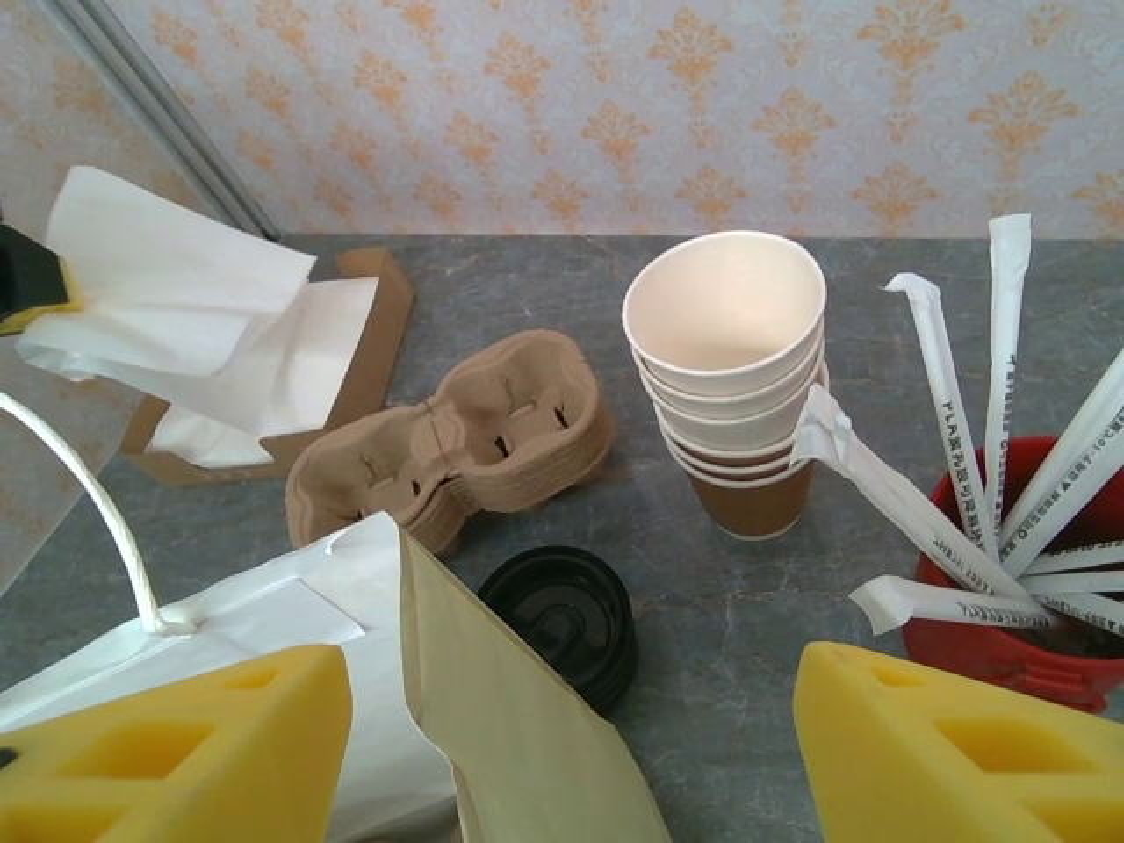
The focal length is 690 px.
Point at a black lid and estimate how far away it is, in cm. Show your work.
Location: (559, 598)
Opposite edges: (517, 556), (635, 669)
Size in pixels = √((635 - 517)² + (669 - 556)²) = 163 px
Real size ≈ 9.0 cm
Depth = focal length · real size / size in pixels = 690 · 9.0 / 163 = 38.1 cm
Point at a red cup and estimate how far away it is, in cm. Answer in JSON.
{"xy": [986, 654], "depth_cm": 27.0}
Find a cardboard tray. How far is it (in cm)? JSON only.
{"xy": [360, 396], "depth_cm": 56.2}
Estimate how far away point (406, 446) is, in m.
0.471
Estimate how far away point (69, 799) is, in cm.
5.7
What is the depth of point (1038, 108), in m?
0.436
